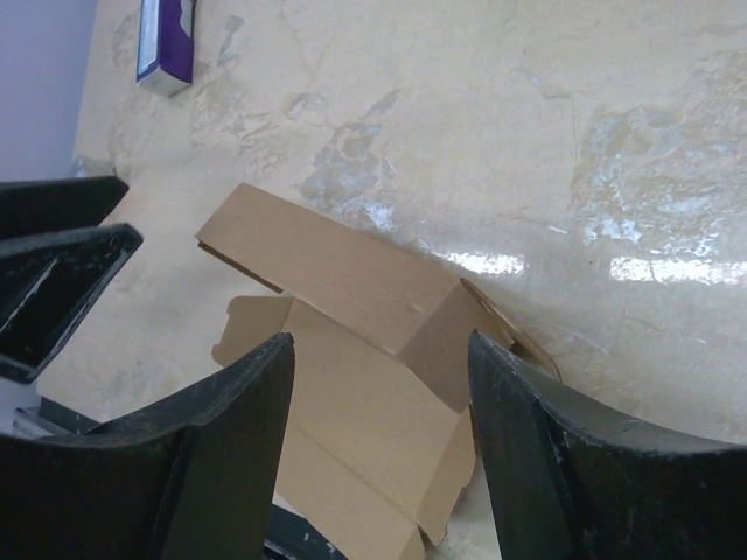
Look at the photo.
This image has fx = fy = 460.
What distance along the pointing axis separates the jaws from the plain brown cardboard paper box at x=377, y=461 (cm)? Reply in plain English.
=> Counting only the direction the gripper points, the plain brown cardboard paper box is ahead of the jaw tips by 3.0 centimetres.
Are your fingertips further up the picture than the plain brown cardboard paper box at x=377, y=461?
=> Yes.
